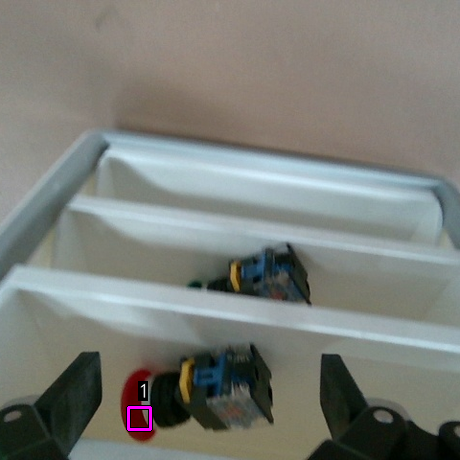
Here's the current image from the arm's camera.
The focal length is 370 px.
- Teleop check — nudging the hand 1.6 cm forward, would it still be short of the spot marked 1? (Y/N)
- Y
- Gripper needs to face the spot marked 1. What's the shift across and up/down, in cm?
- 4.1 cm to the left and 4.0 cm down
